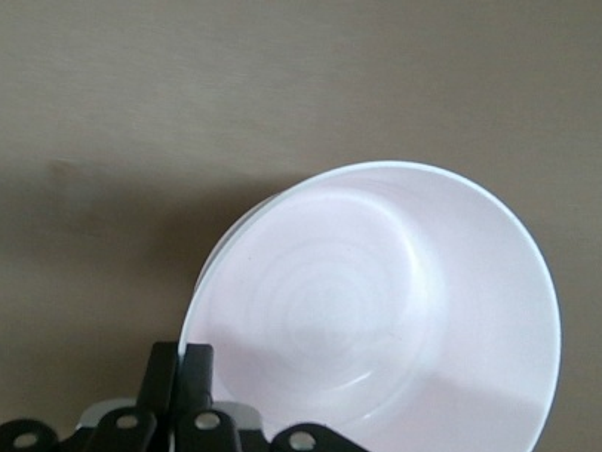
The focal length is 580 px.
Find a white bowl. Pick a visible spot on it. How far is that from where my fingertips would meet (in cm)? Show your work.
Where the fingertips would meet: at (180, 377), depth ≈ 16.4 cm
White bowl: at (378, 306), depth ≈ 20.1 cm
Forward = object depth − fingertip depth = 20.1 − 16.4 = 3.7 cm
Right of the fingertips ≈ 6.7 cm
Down from the fingertips ≈ -1.1 cm
Total distance = √(forward² + right² + down²) = √(3.7² + 6.7² + (-1.1)²) = 7.7 cm
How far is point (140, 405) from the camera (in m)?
0.125
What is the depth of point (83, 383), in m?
0.227
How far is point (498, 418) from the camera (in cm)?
17.1
